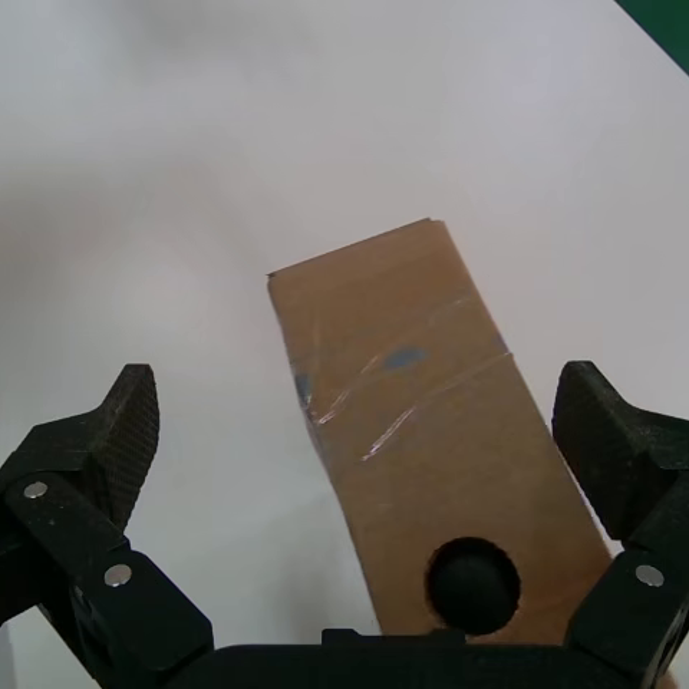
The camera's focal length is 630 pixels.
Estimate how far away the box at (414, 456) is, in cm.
15.0
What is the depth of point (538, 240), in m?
0.451
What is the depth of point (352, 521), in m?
0.145
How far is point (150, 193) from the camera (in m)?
0.502
